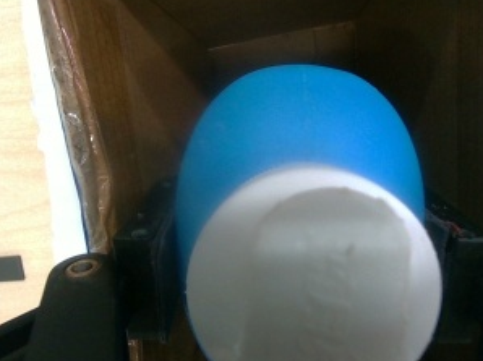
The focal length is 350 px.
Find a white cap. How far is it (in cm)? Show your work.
Position in the image: (315, 287)
Edge pixels: (188, 267), (438, 267)
Size in pixels = 438 - 188 = 250 px
True size ≈ 4.2 cm
Depth = focal length × true size / size in pixels = 350 × 4.2 / 250 = 5.9 cm
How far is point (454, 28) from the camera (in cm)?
9.5
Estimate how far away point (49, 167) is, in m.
0.263
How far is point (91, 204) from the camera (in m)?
0.071
